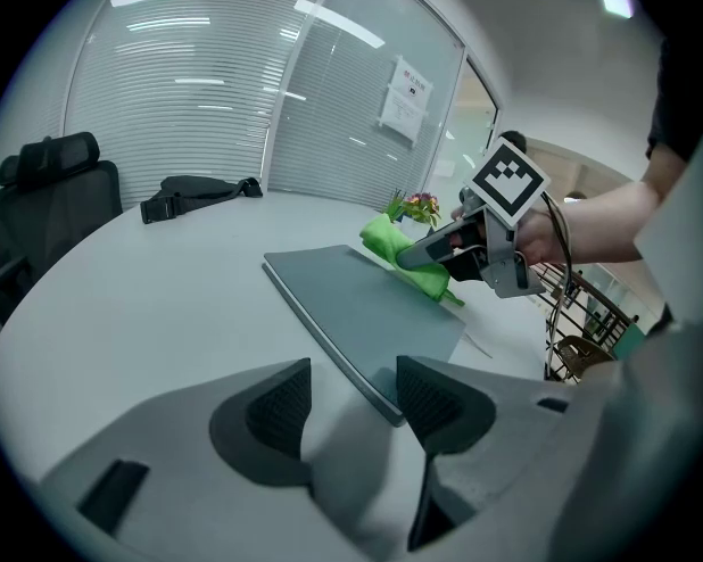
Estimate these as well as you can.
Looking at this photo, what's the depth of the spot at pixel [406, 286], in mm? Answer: 222 mm
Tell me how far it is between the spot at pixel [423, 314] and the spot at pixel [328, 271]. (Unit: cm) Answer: 11.9 cm
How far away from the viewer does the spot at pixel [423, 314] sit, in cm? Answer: 17.7 cm
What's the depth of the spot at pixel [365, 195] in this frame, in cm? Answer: 98.3 cm
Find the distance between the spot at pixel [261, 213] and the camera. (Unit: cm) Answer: 38.1 cm
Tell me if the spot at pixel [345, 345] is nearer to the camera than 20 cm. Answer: yes
